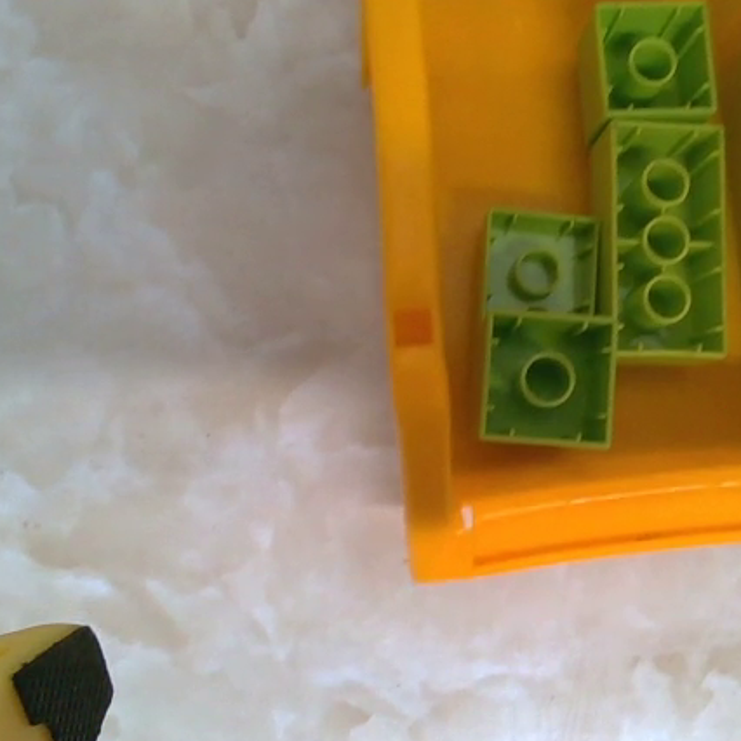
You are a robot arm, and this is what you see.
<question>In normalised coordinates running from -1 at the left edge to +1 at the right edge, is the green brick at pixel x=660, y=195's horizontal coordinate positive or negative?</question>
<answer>positive</answer>
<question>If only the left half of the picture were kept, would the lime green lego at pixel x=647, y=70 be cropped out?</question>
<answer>yes</answer>
